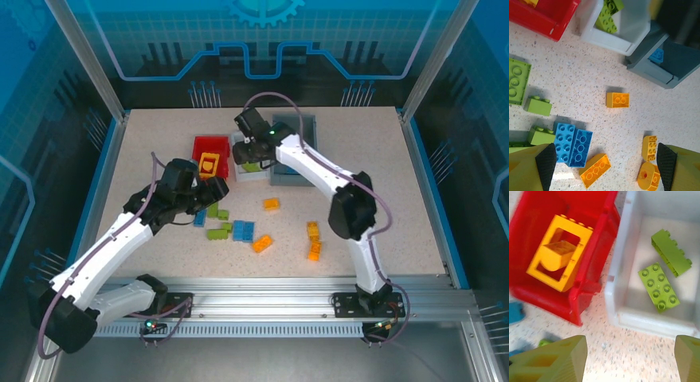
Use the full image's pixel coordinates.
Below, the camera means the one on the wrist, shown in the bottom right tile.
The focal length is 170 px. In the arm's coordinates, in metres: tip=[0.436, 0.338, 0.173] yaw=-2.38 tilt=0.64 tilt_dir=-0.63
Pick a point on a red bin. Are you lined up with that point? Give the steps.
Red bin: pixel (591, 290)
Where the gripper would land if lowered vertically: (642, 325)
Offset right in the image ≈ -0.065 m
Offset up in the image ≈ 0.044 m
Image right, in the arm's axes = (cos(yaw), sin(yaw)) = (cos(-2.38), sin(-2.38)) = (-0.724, -0.690)
Image up, in the arm's axes = (-sin(yaw), cos(yaw)) = (0.690, -0.724)
Move = offset right × image right + offset up × image up = -0.065 × (-0.724, -0.690) + 0.044 × (0.690, -0.724) = (0.077, 0.013) m
Goal = tip + move = (0.436, 0.338) + (0.077, 0.013) = (0.513, 0.351) m
Distance to move = √(0.077² + 0.013²) = 0.078 m
Lined up (within 0.02 m)? 0.078 ≥ 0.02, so no
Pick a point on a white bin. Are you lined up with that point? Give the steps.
White bin: pixel (619, 283)
Where the gripper would land if lowered vertically: (642, 325)
Offset right in the image ≈ -0.024 m
Offset up in the image ≈ 0.048 m
Image right, in the arm's axes = (cos(yaw), sin(yaw)) = (cos(-2.38), sin(-2.38)) = (-0.724, -0.690)
Image up, in the arm's axes = (-sin(yaw), cos(yaw)) = (0.690, -0.724)
Move = offset right × image right + offset up × image up = -0.024 × (-0.724, -0.690) + 0.048 × (0.690, -0.724) = (0.050, -0.018) m
Goal = tip + move = (0.436, 0.338) + (0.050, -0.018) = (0.486, 0.320) m
Distance to move = √(0.050² + (-0.018)²) = 0.053 m
Lined up (within 0.02 m)? 0.053 ≥ 0.02, so no
